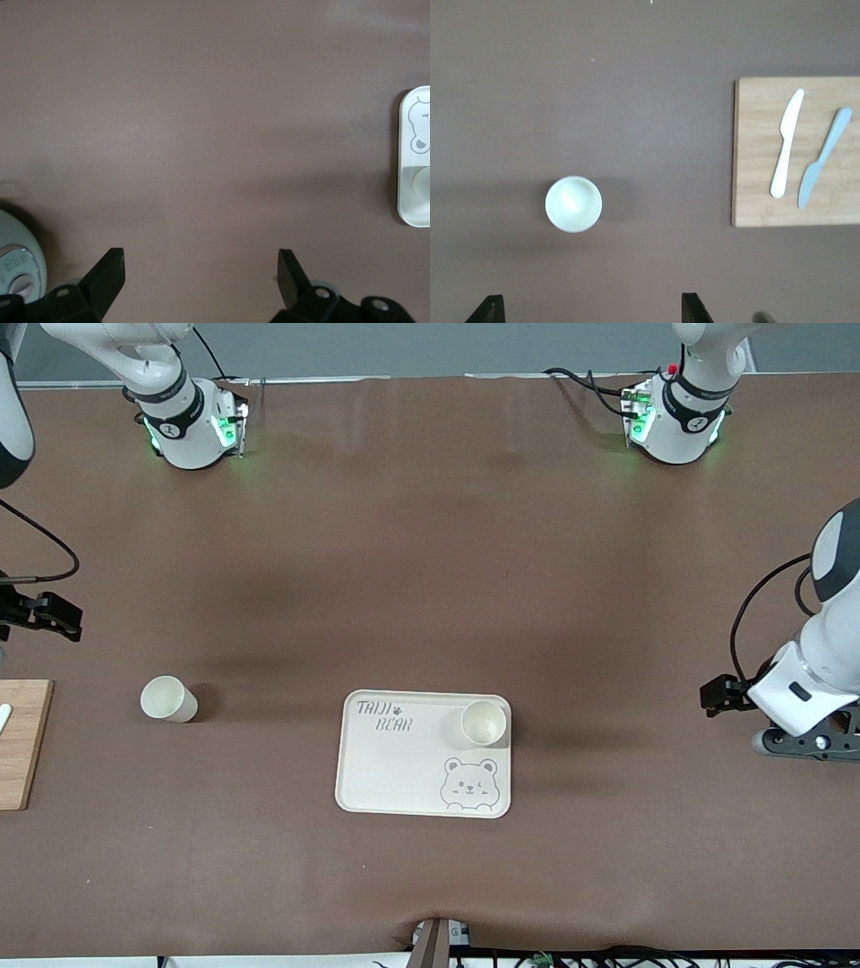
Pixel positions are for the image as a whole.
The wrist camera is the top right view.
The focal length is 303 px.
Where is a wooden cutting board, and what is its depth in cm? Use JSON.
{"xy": [766, 156], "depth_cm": 48.2}
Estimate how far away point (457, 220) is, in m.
0.49
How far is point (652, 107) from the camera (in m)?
0.48
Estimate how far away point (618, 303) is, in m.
0.51
